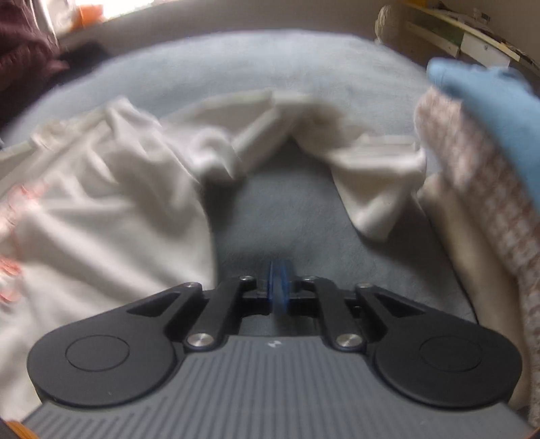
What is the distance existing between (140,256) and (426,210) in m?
0.234

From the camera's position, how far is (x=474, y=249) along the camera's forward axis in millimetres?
138

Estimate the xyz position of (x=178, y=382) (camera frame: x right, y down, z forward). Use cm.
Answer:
(-2.1, 3.7, 4.3)

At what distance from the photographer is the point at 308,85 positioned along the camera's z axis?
1.117 feet

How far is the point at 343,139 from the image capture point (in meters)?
0.216

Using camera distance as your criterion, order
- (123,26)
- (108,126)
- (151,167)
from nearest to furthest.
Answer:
(151,167) → (108,126) → (123,26)

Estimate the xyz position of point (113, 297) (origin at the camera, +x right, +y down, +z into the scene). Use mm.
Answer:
(-113, 59, 142)

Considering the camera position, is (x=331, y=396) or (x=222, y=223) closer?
(x=331, y=396)

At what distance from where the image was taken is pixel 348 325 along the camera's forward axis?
62mm

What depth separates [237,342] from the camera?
0.193ft

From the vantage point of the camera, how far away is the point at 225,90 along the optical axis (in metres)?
0.330

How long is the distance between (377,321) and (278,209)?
0.443ft

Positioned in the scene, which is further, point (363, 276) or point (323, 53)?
point (323, 53)

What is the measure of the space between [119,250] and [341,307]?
166 millimetres

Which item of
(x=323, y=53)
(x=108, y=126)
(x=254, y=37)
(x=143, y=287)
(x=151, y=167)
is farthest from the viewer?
(x=254, y=37)

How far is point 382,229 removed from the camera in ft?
0.572

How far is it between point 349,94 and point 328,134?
0.159m

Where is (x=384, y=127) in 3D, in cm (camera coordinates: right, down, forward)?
(13.4, -10.5, 27.6)

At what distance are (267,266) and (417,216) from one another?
0.134m

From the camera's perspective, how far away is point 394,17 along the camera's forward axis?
0.920m

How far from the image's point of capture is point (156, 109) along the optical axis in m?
0.303

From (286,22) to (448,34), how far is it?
81.6 cm
